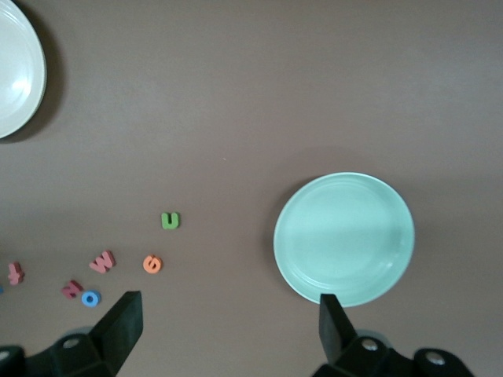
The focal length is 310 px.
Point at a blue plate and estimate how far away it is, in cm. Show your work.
Location: (344, 231)
Edges: (275, 228), (413, 248)
Size in pixels = sqrt((413 - 275)^2 + (248 - 228)^2) = 139 px
Real size ≈ 19.8 cm
Depth = focal length * real size / size in pixels = 310 * 19.8 / 139 = 44.2 cm
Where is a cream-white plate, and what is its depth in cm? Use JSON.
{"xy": [23, 74], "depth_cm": 40.4}
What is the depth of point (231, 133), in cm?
42.7
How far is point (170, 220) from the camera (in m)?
0.449
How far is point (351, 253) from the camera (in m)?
0.451
